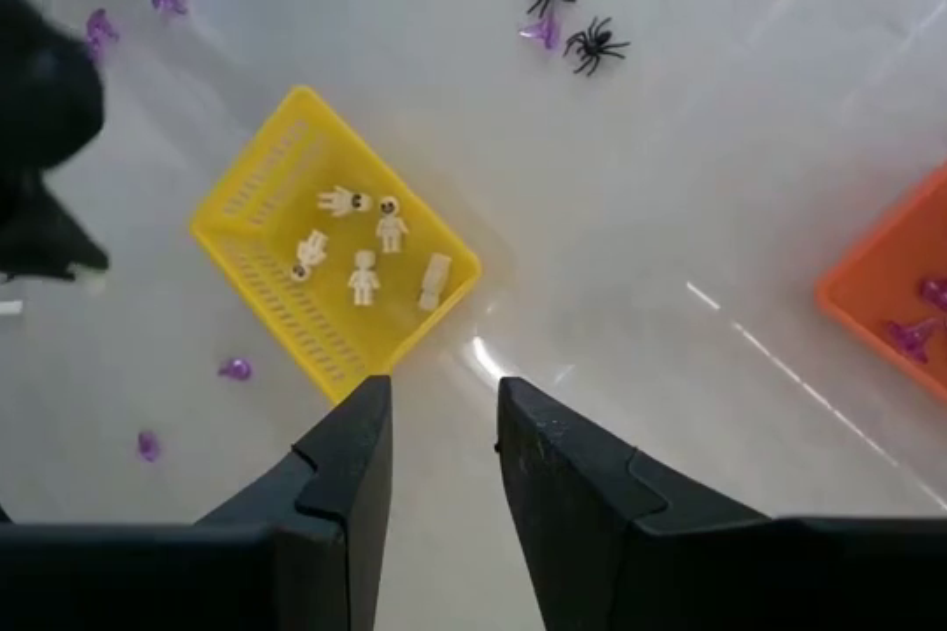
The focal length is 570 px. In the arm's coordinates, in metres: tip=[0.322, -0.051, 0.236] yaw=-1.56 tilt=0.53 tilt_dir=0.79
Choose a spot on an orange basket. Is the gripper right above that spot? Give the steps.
Orange basket: pixel (911, 251)
Where the gripper would land: (578, 349)
Error right in the picture ≈ 0.155 m
Error up in the picture ≈ 0.050 m
Picture right, in the arm's axes = (cos(yaw), sin(yaw)) = (cos(-1.56), sin(-1.56)) = (0.011, -1.000)
Picture up, in the arm's axes = (-sin(yaw), cos(yaw)) = (1.000, 0.011)
Move = error right × picture right + error up × picture up = 0.155 × (0.011, -1.000) + 0.050 × (1.000, 0.011) = (0.052, -0.154) m
Goal = tip + move = (0.322, -0.051) + (0.052, -0.154) = (0.374, -0.205) m
Length of the move = √(0.052² + (-0.154)²) = 0.163 m
Lined up (within 0.02 m)? 0.163 ≥ 0.02, so no
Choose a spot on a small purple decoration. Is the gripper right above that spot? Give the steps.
Small purple decoration: pixel (911, 335)
Where the gripper would land: (578, 349)
Error right in the picture ≈ 0.154 m
Error up in the picture ≈ 0.009 m
Picture right, in the arm's axes = (cos(yaw), sin(yaw)) = (cos(-1.56), sin(-1.56)) = (0.011, -1.000)
Picture up, in the arm's axes = (-sin(yaw), cos(yaw)) = (1.000, 0.011)
Move = error right × picture right + error up × picture up = 0.154 × (0.011, -1.000) + 0.009 × (1.000, 0.011) = (0.011, -0.154) m
Goal = tip + move = (0.322, -0.051) + (0.011, -0.154) = (0.333, -0.205) m
Length of the move = √(0.011² + (-0.154)²) = 0.154 m
Lined up (within 0.02 m)? 0.154 ≥ 0.02, so no
